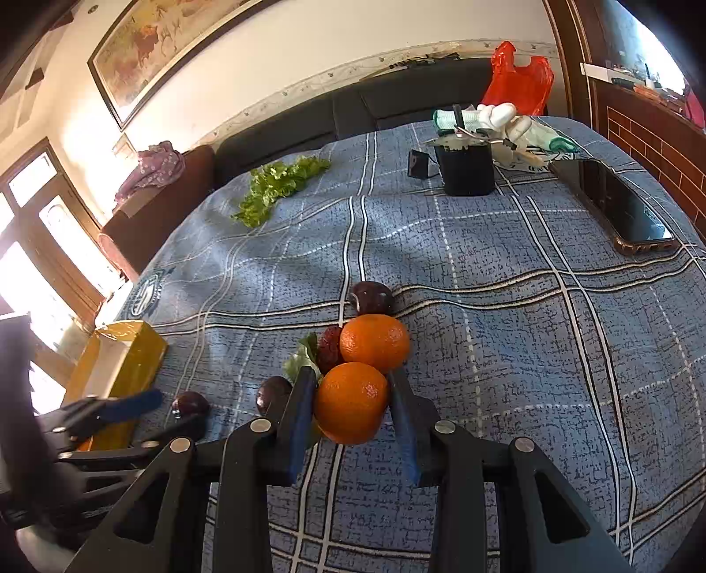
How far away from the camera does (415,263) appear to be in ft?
0.645

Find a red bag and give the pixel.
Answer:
[519, 75]

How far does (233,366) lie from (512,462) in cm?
19.0

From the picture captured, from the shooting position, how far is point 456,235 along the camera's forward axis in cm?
18.7

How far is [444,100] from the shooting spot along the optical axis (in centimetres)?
93.8

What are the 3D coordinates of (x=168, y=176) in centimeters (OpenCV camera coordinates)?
(-96.6, -68.4, 109.0)

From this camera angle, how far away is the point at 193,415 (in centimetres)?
14.5

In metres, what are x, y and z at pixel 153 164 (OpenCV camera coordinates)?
(-1.040, -0.746, 1.018)

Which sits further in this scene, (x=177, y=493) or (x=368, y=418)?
(x=368, y=418)

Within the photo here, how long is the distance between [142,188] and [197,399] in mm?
1527

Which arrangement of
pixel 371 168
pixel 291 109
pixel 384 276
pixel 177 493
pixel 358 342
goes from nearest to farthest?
1. pixel 177 493
2. pixel 358 342
3. pixel 384 276
4. pixel 371 168
5. pixel 291 109

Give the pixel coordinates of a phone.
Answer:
(627, 212)

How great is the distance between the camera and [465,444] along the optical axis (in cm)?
6.4

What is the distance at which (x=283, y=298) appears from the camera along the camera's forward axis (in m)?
0.221

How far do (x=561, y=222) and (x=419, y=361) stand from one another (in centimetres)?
16.2

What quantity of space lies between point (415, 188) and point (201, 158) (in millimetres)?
1748

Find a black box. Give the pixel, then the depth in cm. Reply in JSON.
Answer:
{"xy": [468, 170], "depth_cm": 21.0}

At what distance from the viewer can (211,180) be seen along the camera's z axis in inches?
57.12

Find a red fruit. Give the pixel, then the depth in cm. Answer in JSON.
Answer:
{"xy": [329, 346], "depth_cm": 15.5}

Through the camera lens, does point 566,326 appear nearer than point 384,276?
Yes

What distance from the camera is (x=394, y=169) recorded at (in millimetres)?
322
